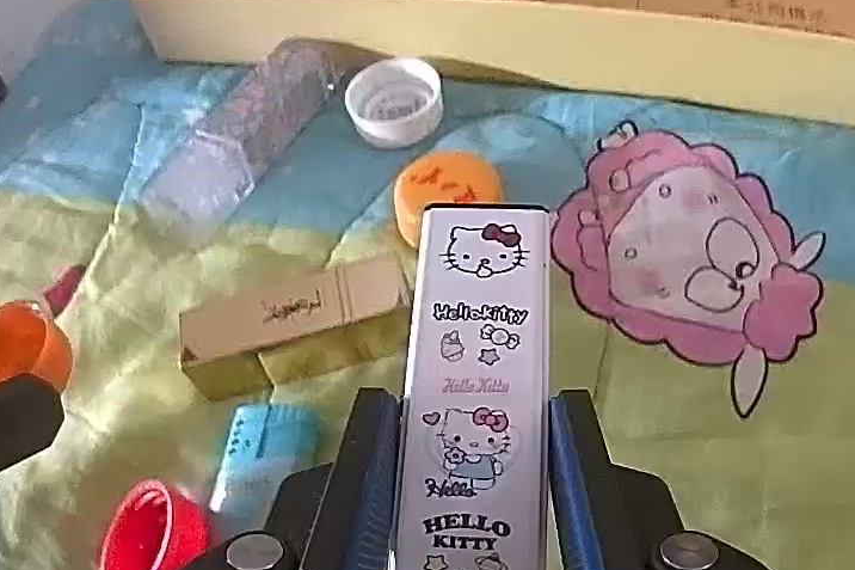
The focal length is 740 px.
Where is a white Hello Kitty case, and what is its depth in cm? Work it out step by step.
Pixel: (475, 394)
Edges: (404, 411), (546, 417)
Size in the image = sqrt((546 - 404)^2 + (417 - 411)^2) = 142 px
Physical size: about 2.4 cm
Depth = focal length * physical size / size in the image = 740 * 2.4 / 142 = 12.5 cm
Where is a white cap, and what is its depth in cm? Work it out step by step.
Pixel: (394, 102)
Edges: (350, 119), (441, 89)
Size in the image = sqrt((441 - 350)^2 + (119 - 89)^2) = 96 px
Physical size: about 3.0 cm
Depth = focal length * physical size / size in the image = 740 * 3.0 / 96 = 23.1 cm
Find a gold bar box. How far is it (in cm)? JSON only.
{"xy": [290, 317], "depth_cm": 17.4}
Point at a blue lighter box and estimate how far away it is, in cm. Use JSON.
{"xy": [266, 454], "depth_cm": 15.5}
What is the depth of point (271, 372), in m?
0.18
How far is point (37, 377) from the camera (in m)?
0.14
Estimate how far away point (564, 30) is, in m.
0.22
